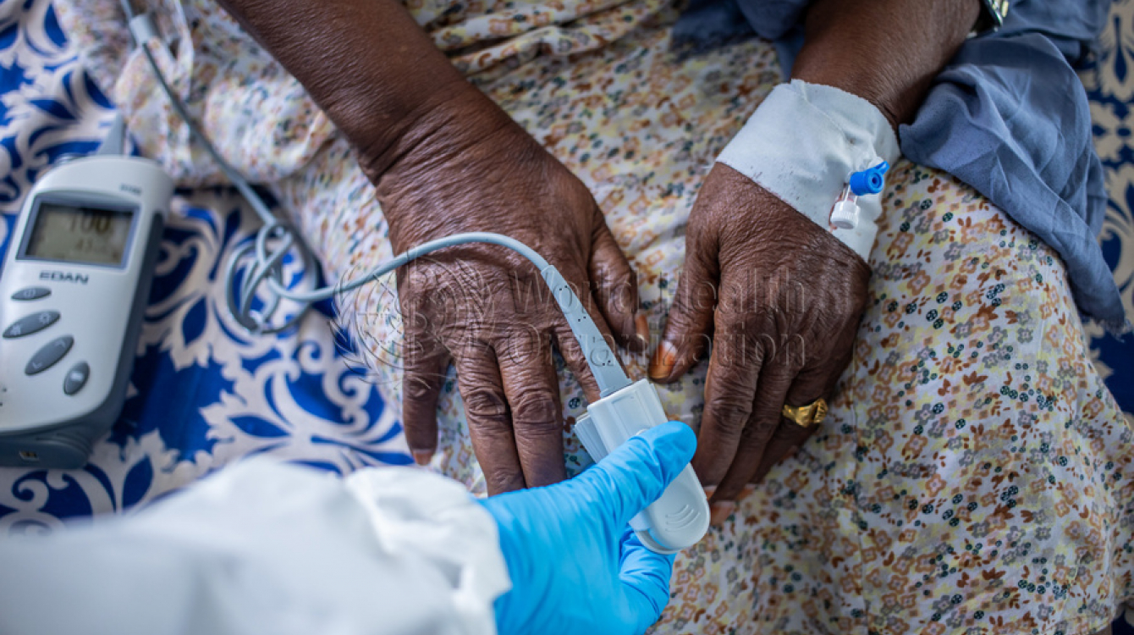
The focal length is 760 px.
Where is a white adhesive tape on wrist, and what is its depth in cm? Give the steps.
Location: (814, 152)
Edges: (756, 111), (880, 202)
Apparent size = sqrt((880 - 756)**2 + (202 - 111)**2) = 154 px
Actual size ~ 6.1 cm
Distance from the camera = focal length * actual size / apparent size = 760 * 6.1 / 154 = 30.1 cm
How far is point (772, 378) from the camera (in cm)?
30.3
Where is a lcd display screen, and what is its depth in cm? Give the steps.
Location: (79, 234)
Edges: (30, 234), (129, 234)
Apparent size = 129 - 30 = 99 px
Actual size ~ 4.7 cm
Distance from the camera = focal length * actual size / apparent size = 760 * 4.7 / 99 = 36.1 cm
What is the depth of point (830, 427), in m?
0.32
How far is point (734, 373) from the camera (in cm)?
29.5
